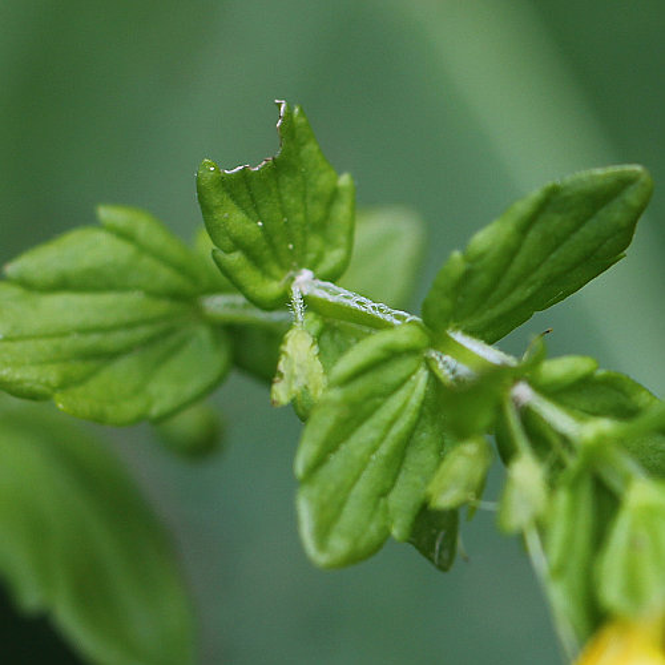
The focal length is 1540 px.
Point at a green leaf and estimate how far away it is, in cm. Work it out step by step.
Pixel: (370, 448)
Endpoints: (333, 565), (407, 323)
Span in the image = sqrt((407 - 333)^2 + (565 - 323)^2) = 253 px
True span: about 1.4 cm
Distance = focal length * true span / span in the image = 1540 * 1.4 / 253 = 8.5 cm
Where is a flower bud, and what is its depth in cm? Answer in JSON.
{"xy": [523, 494], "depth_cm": 7.4}
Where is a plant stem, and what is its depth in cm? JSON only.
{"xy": [347, 303], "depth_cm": 8.7}
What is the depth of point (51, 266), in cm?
9.7
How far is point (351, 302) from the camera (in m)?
0.087
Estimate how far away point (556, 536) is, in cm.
7.3
